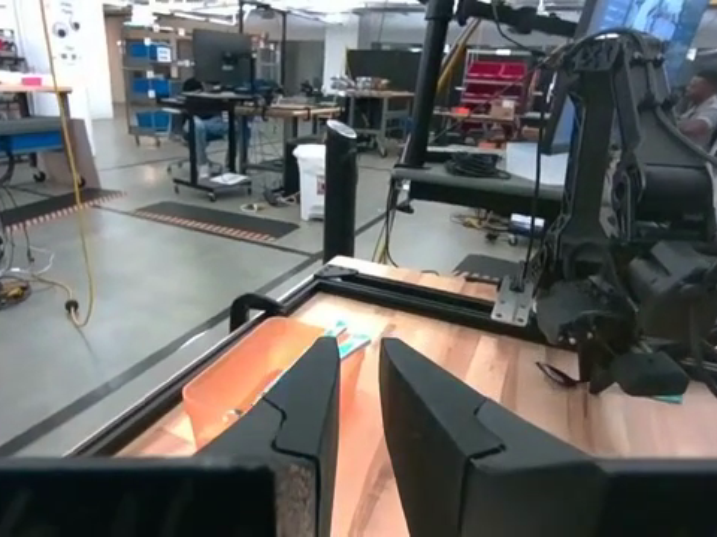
**which way to nudge the arm for the orange bin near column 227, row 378, left or right
Return JSON.**
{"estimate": "left"}

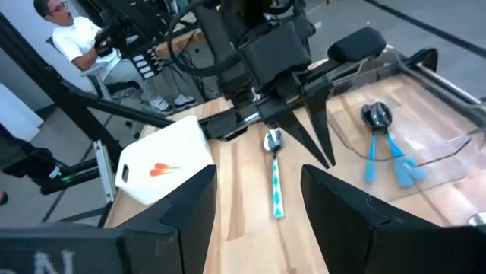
**which way to nudge the arm for the teal handle near column 370, row 172, left or right
Return JSON.**
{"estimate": "right"}

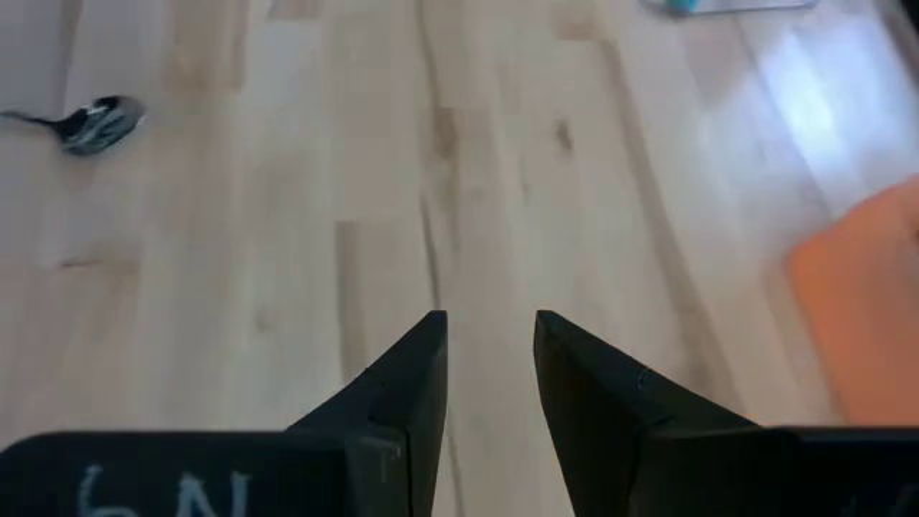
**which way to nudge the arm for the spoon, left or right
Return JSON.**
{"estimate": "left"}

